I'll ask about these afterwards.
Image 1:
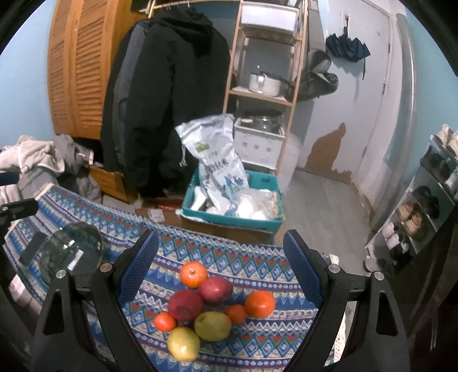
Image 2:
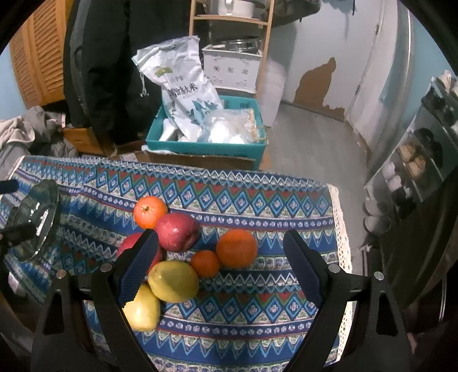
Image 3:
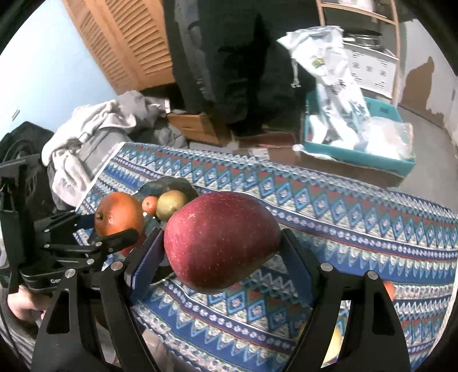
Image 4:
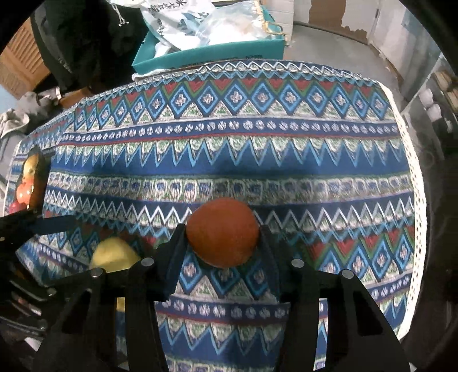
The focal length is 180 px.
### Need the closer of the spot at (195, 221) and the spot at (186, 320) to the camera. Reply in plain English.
The spot at (195, 221) is closer to the camera.

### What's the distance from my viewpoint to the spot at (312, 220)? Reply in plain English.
It's about 16.1 cm away.

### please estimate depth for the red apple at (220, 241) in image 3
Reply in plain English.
That's 8.7 cm.

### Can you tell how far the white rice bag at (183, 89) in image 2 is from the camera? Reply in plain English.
It's roughly 49.1 cm from the lens.

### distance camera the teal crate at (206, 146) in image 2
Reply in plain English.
48.1 cm or so.

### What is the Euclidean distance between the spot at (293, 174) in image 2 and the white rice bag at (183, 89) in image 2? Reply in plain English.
I'd say 71.0 cm.

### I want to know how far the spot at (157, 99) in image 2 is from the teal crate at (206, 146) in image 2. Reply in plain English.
I get 28.0 cm.

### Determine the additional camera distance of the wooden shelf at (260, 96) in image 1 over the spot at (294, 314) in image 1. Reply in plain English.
by 35.3 cm

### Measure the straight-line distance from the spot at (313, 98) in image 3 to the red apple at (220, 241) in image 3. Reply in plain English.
Somewhere around 56.0 cm.

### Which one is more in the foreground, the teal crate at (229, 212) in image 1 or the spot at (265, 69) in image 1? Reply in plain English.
The teal crate at (229, 212) in image 1, it seems.

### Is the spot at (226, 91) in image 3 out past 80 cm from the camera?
no

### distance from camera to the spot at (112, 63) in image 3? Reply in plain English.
About 71.5 cm from the camera.

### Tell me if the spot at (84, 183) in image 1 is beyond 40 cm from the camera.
yes

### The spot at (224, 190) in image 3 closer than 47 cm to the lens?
yes

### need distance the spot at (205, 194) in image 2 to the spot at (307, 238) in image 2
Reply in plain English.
Straight line: 22.5 cm.

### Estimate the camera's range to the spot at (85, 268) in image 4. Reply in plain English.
Approximately 17.2 cm.

